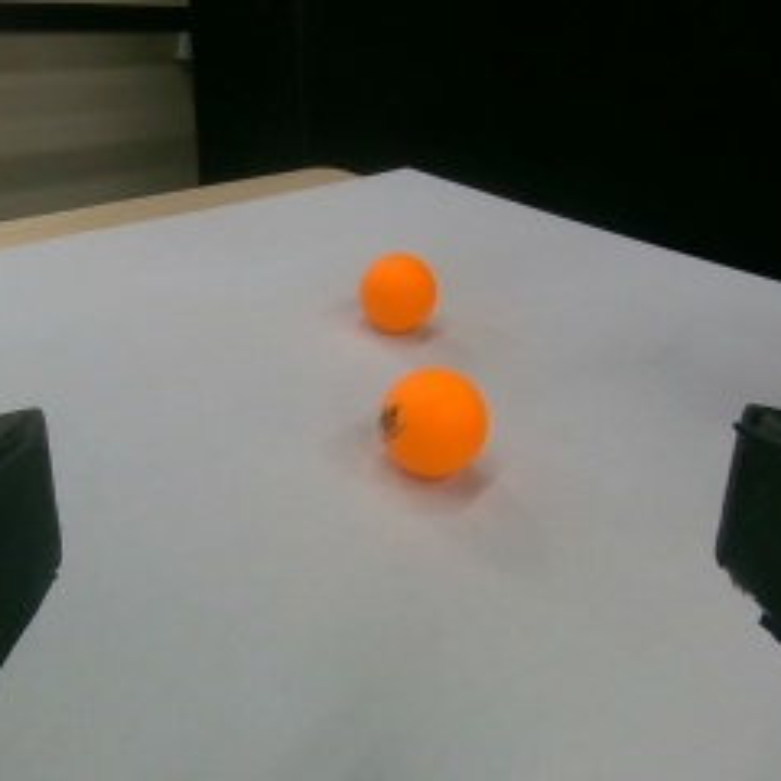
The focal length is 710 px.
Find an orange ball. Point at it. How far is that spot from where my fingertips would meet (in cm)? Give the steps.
Where the fingertips would meet: pixel (376, 437), depth ~ 11.4 cm
Orange ball: pixel (434, 421), depth ~ 24.7 cm
Ahead = object depth - fingertip depth = 24.7 - 11.4 = 13.3 cm
Right of the fingertips ~ 3.1 cm
Down from the fingertips ~ 0.3 cm
Straight-line distance = sqrt(ahead**2 + right**2 + down**2) = sqrt(13.3**2 + 3.1**2 + 0.3**2) = 13.7 cm
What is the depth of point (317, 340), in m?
0.356
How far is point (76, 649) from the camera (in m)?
0.191
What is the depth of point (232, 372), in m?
0.322
